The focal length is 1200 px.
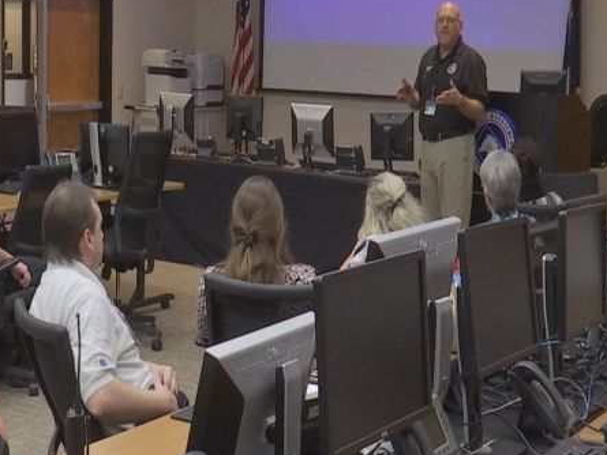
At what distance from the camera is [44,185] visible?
242 inches

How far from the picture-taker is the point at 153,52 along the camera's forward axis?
11.2 metres

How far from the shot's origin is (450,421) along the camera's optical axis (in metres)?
3.06

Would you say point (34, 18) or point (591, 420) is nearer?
point (591, 420)

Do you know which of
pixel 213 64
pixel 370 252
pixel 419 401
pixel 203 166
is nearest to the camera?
pixel 419 401

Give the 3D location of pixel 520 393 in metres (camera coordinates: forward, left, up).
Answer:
(3.10, -0.55, -0.42)

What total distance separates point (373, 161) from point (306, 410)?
22.9 ft

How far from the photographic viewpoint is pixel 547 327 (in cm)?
345

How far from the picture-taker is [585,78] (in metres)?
9.88

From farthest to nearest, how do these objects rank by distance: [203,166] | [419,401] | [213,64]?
[213,64] > [203,166] > [419,401]

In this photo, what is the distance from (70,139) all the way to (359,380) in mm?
8951

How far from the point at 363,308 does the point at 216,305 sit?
1021mm

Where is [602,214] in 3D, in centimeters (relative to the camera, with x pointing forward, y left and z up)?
(366, -88, 4)

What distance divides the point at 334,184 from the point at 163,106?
1847 mm

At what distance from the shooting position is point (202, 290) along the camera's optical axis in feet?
11.5

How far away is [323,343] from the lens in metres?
2.19

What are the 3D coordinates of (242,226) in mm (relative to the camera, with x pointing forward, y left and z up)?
(3722, 190, 2)

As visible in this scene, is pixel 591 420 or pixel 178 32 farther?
pixel 178 32

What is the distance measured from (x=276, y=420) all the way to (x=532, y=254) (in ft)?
4.09

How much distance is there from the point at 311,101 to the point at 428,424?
878 cm

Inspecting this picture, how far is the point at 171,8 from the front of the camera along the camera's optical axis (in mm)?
11671

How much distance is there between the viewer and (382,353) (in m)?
2.37
